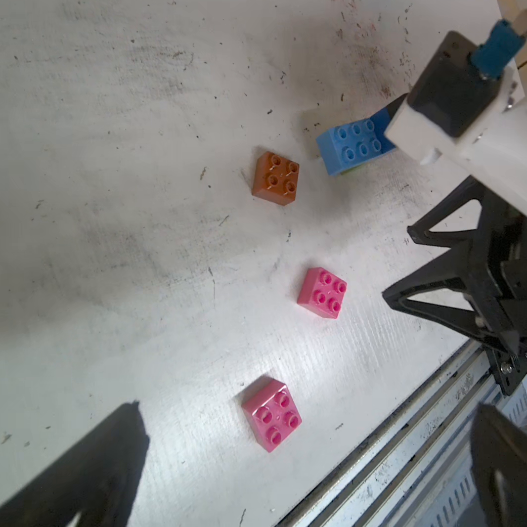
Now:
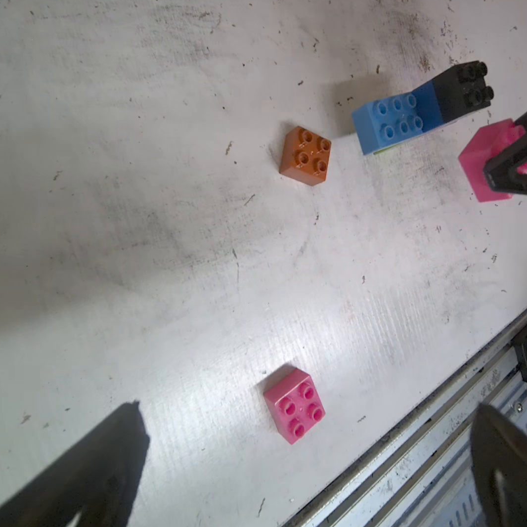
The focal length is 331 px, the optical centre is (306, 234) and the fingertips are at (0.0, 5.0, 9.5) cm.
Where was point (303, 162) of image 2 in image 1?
[273, 184]
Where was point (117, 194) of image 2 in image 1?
[97, 220]
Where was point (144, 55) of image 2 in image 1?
[121, 92]
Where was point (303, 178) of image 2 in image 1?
[274, 198]
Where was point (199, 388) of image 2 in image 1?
[178, 402]
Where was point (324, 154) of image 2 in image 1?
[293, 176]
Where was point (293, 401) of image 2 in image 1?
[270, 410]
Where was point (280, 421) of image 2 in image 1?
[258, 431]
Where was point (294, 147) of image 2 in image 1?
[265, 170]
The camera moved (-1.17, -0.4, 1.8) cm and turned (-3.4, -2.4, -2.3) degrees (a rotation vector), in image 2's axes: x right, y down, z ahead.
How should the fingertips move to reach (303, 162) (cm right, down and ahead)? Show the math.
In image 1: (273, 184)
Lens distortion: small
With the camera's turn undone = (273, 184) rotated by (3.4, 2.4, 2.3) degrees = (289, 163)
Disparity in x = 289 - 303 = -14 px
Pixels from centre = 289 - 306 = -17 px
Depth = (focal length × move right - pixels from centre × move ahead) / disparity = (331 × (-1.17) - (-17) × 1.8) / (-14) = (-387.27 - (-30.6)) / (-14) = -356.67 / (-14) = 25.5 cm
Right of the camera ≈ -0.3 cm
Down from the camera ≈ -5.2 cm
Offset = (right, down, depth) - fingertips = (-0.3, -5.2, 25.5) - (0.0, 5.0, 9.5) = (-0.3, -10.2, 16.0) cm
Between the fingers? no
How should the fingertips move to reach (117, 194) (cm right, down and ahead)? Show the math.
In image 1: (97, 220)
Lens distortion: small
With the camera's turn undone = (97, 220) rotated by (3.4, 2.4, 2.3) degrees = (116, 193)
Disparity in x = 116 - 117 = -1 px, too small to triangulate
Estimated depth ≈ 20.0 cm
Right of the camera = (x - centre x) × depth / focal length = (117 - 306) × 20.0 / 331 = -11.4 cm
Down from the camera = (y - centre y) × depth / focal length = (194 - 234) × 20.0 / 331 = -2.4 cm
Offset = (right, down, depth) - fingertips = (-11.4, -2.4, 20.0) - (0.0, 5.0, 9.5) = (-11.4, -7.4, 10.5) cm
Between the fingers? no
